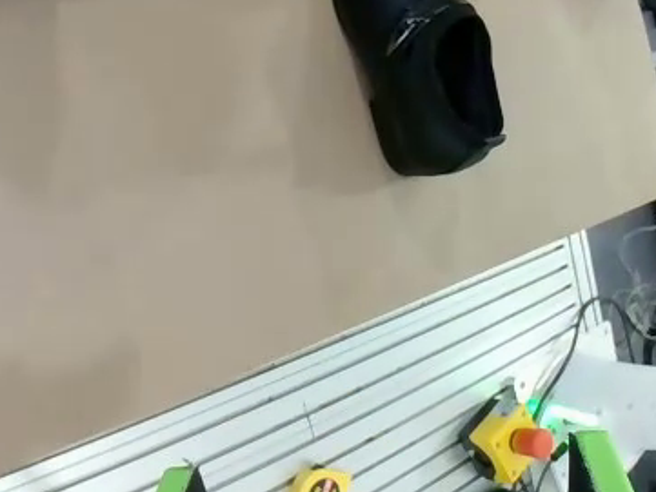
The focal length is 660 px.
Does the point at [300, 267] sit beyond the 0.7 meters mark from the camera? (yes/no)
No
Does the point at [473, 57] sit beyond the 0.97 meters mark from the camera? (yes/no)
No
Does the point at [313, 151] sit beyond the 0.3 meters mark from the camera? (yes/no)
Yes
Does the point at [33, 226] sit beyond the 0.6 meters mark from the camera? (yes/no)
No
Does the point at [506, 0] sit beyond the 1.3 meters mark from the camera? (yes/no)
No
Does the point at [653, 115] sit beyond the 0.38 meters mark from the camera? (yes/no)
Yes
